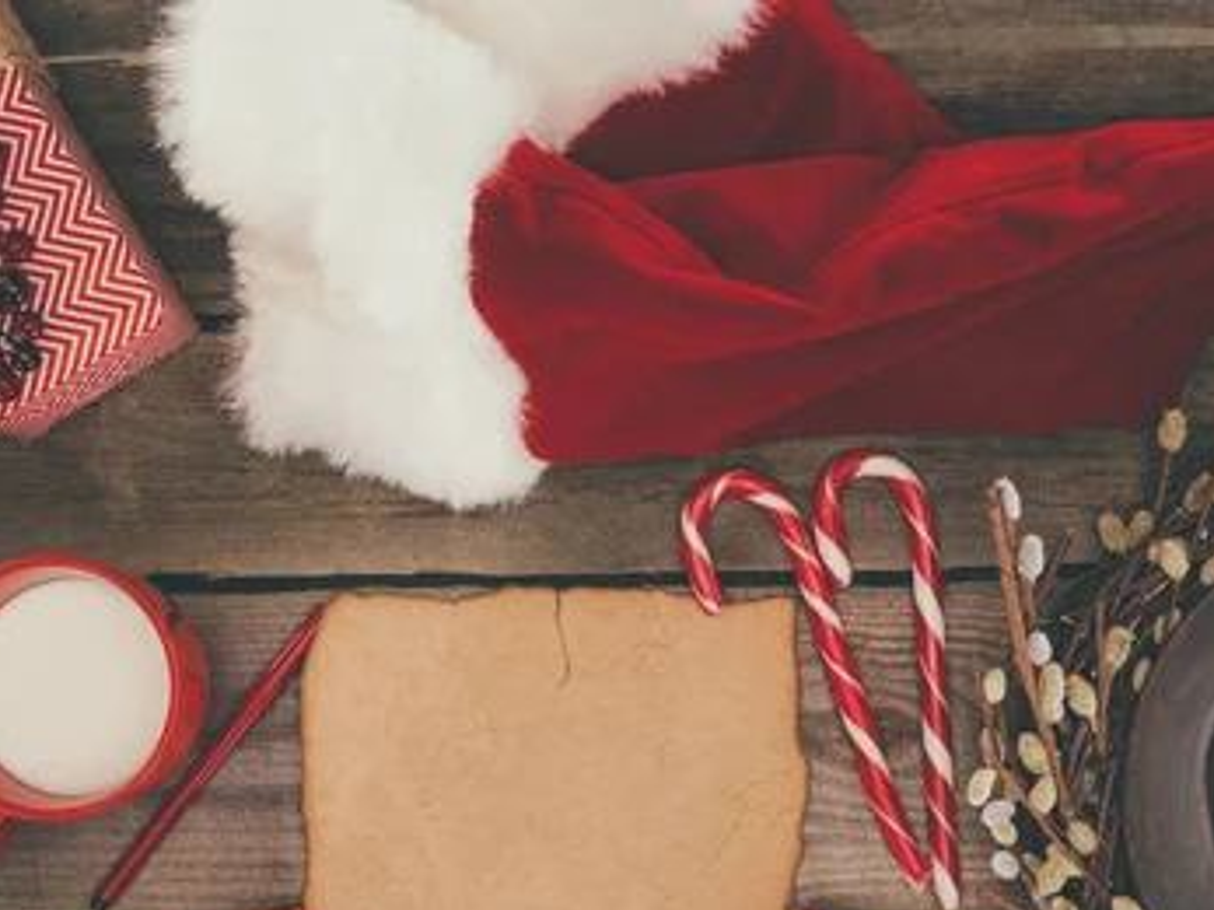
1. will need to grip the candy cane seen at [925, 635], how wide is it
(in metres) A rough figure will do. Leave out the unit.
0.05
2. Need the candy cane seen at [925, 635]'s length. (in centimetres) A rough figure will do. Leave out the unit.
17
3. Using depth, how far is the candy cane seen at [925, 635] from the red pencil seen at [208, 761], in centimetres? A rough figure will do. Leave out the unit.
28
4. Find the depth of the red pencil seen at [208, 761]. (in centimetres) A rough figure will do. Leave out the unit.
74
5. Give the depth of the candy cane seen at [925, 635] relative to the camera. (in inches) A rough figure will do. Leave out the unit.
29
